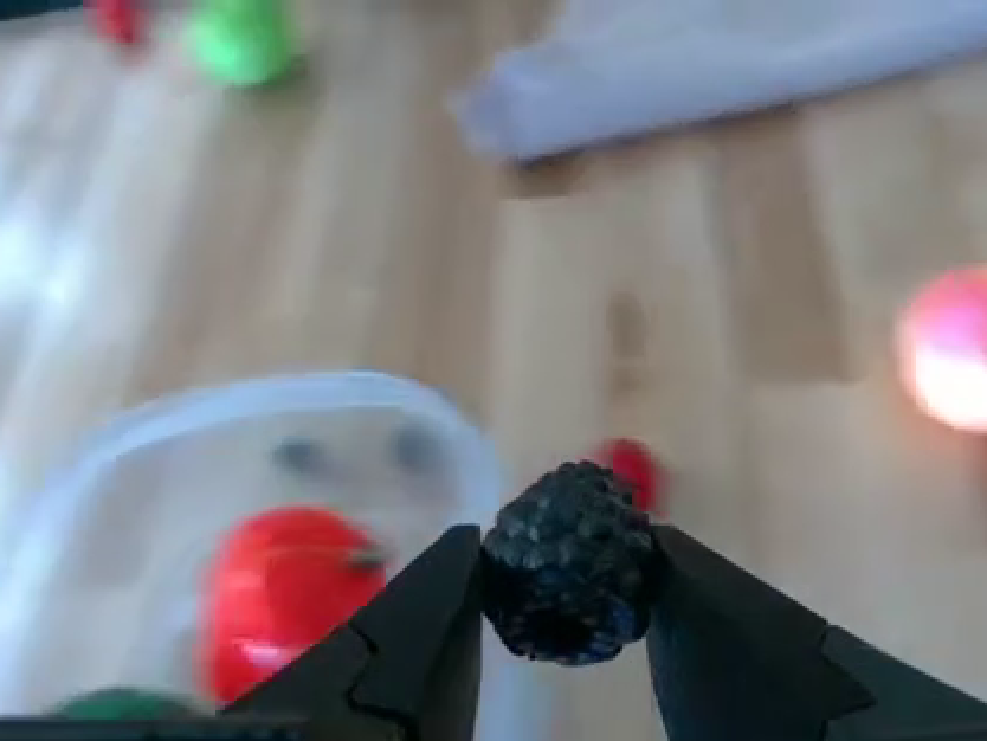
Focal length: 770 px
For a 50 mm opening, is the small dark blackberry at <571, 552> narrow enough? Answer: Yes
